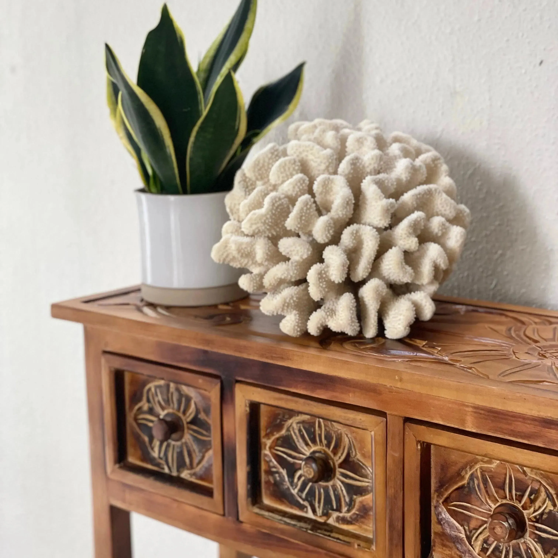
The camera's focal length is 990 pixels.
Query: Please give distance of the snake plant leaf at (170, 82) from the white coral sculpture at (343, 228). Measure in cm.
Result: 24.0 centimetres
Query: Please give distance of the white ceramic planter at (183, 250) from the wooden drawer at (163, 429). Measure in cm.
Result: 18.8 centimetres
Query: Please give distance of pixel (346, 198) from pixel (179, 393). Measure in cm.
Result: 26.2 centimetres
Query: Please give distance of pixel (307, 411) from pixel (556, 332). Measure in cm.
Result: 24.2 centimetres
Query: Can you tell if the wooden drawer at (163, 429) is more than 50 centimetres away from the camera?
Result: yes
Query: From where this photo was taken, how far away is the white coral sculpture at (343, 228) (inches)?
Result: 36.3 inches
